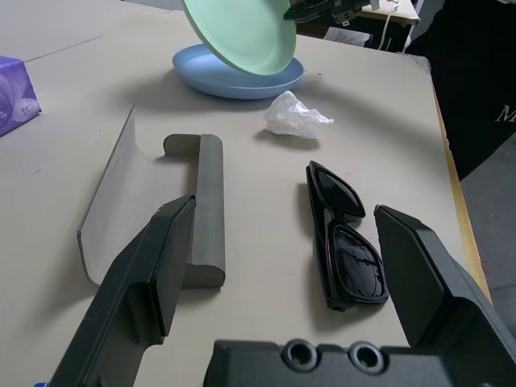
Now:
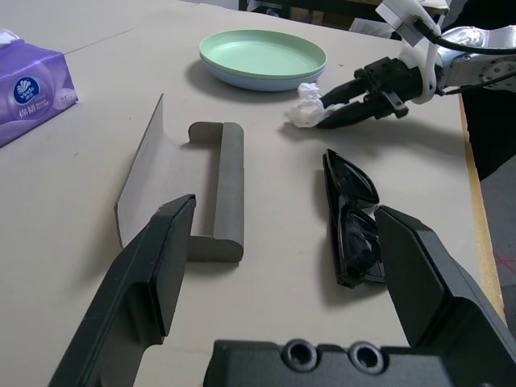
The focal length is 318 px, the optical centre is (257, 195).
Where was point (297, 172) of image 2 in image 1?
[279, 185]
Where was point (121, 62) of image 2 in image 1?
[89, 70]
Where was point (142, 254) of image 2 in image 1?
on the gripper
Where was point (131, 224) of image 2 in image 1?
[99, 249]
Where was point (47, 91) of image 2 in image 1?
[4, 101]
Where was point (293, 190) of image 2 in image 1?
[276, 205]
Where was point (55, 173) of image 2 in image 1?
[12, 194]
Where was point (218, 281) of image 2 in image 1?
[198, 311]
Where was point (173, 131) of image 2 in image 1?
[147, 144]
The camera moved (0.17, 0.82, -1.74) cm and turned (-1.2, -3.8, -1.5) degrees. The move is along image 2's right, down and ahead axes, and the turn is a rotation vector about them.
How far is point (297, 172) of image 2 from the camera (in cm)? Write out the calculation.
In image 1: (279, 185)
Lens distortion: small
Corrected for the turn = (279, 185) rotated by (1.2, 3.8, 1.5) degrees = (301, 179)
Disparity in y = 179 - 172 = 7 px, too small to triangulate
Depth ≈ 32.5 cm
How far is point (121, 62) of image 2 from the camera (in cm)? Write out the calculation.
In image 1: (89, 70)
Lens distortion: small
Corrected for the turn = (89, 70) rotated by (1.2, 3.8, 1.5) degrees = (117, 62)
Disparity in x = 117 - 121 = -4 px, too small to triangulate
Depth ≈ 48.3 cm
